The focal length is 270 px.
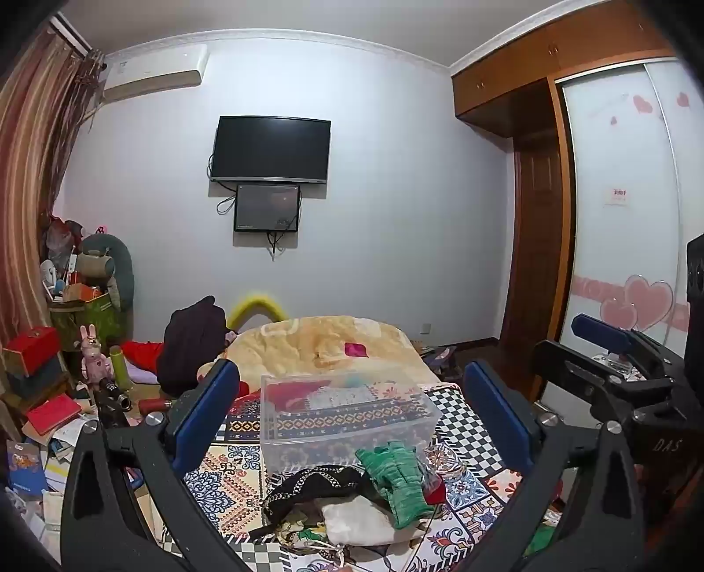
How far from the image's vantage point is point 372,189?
177.4cm

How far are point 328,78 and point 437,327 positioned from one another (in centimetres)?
213.2

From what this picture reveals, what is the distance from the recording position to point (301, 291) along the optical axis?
1763mm

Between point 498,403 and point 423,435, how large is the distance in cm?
32.7

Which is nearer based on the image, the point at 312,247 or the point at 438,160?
the point at 312,247

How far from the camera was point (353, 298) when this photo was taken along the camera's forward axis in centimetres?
188.4

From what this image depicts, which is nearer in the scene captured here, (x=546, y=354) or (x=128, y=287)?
(x=546, y=354)

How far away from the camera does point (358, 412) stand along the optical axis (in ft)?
1.51

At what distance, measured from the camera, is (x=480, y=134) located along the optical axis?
1.97m

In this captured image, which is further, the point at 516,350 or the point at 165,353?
the point at 516,350

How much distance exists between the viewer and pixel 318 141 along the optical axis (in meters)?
1.54

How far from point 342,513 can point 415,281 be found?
1.88 m

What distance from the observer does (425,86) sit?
5.703 feet

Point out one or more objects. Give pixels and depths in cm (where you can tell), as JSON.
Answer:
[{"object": "dark garment", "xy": [194, 343], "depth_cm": 84.2}, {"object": "wardrobe", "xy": [616, 211]}, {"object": "yellow blanket", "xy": [335, 339], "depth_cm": 99.3}, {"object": "black patterned cloth", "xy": [308, 484], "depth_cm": 22.8}, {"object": "clear plastic box", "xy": [343, 418]}, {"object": "patterned bed cover", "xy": [225, 480], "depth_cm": 27.1}]

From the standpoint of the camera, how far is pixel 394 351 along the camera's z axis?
1.01 metres

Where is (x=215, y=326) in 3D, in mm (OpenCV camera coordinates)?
(-540, 166, 966)

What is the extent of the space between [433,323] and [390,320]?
403mm

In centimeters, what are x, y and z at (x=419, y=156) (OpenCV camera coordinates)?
(49.9, -95.9, 183.4)
